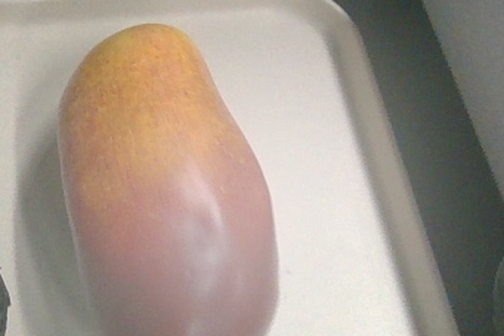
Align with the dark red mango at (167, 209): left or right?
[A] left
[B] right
A
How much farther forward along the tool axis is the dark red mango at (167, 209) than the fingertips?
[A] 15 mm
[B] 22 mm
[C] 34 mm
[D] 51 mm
D
